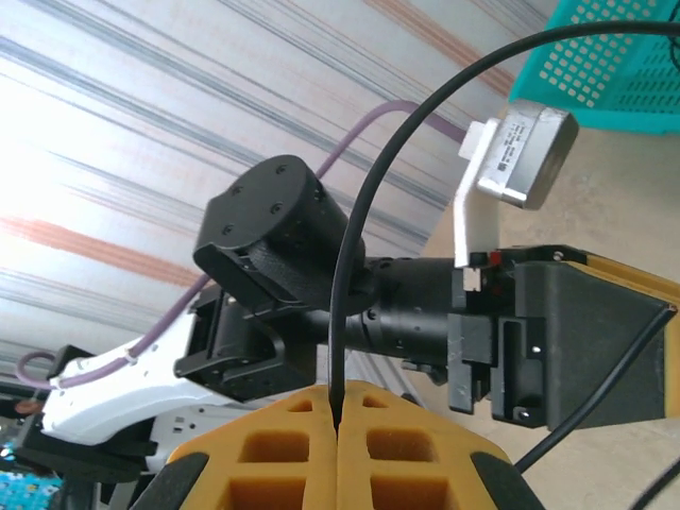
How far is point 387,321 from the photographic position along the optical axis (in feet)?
0.69

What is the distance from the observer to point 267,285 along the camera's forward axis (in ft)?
0.66

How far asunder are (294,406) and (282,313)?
0.14m

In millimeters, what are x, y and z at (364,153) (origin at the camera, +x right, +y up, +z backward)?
(46, 165, -698)

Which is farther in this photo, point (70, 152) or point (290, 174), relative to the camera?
point (70, 152)

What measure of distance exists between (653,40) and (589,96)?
0.258ft

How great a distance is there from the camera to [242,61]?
23.63 inches

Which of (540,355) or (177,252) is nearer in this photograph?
(540,355)

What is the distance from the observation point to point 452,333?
169mm

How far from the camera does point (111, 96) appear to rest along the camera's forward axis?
1.881 feet

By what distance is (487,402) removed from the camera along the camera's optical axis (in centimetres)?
49.1

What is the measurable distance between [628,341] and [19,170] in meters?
0.71

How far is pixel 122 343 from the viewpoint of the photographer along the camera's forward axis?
0.72m

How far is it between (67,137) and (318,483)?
66.8cm

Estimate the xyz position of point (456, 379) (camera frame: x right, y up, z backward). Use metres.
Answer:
(0.048, -0.051, -0.168)

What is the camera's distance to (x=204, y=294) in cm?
29.6

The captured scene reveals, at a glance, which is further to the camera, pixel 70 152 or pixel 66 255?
pixel 66 255

